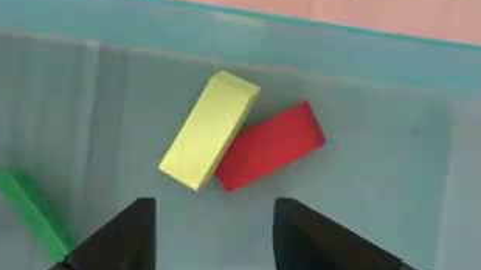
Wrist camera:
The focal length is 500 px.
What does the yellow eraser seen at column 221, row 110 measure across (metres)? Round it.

0.02 m or so.

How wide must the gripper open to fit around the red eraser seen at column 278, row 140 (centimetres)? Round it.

Close to 2 cm.

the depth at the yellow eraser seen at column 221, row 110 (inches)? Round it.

The depth is 8 in.

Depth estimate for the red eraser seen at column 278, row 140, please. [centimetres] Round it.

The red eraser seen at column 278, row 140 sits about 22 cm away.

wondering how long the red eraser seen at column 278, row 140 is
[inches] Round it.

Looks like 2 in.

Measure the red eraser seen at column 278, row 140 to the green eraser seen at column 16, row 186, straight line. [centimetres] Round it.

approx 11 cm

